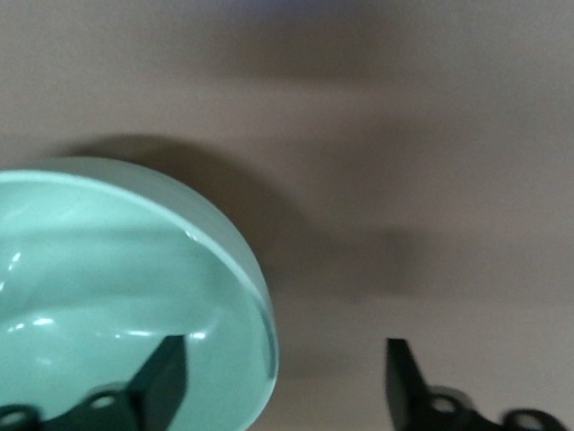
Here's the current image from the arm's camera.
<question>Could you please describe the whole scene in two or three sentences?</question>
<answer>A shiny, pale green bowl sits at the left side of the view on a plain greyish-beige surface, with soft shadows falling beside it. Two black gripper fingers reach in from the bottom edge, and the left one overlaps the bowl. The rest of the surface looks empty.</answer>
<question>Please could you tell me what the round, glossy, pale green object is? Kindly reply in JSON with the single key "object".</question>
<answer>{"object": "bowl"}</answer>
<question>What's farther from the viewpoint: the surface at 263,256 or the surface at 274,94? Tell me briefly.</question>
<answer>The surface at 263,256, I'd say.</answer>
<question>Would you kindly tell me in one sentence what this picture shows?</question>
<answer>The picture shows a glossy, light green bowl on a plain surface, with a black gripper's two fingers at the bottom of the view.</answer>
